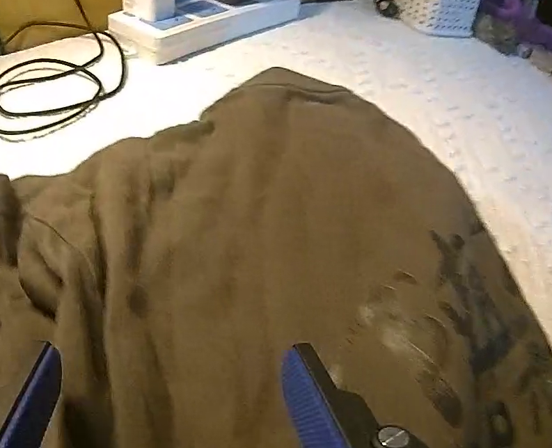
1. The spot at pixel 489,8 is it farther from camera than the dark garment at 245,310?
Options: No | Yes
Yes
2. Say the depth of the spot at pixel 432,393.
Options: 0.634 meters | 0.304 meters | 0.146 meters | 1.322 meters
0.146 meters
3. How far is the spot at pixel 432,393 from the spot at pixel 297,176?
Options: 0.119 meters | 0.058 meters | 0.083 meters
0.119 meters
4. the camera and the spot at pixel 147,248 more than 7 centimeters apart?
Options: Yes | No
Yes
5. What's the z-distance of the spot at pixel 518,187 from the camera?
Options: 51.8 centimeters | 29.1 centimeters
29.1 centimeters
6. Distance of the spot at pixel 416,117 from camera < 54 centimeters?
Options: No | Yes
Yes
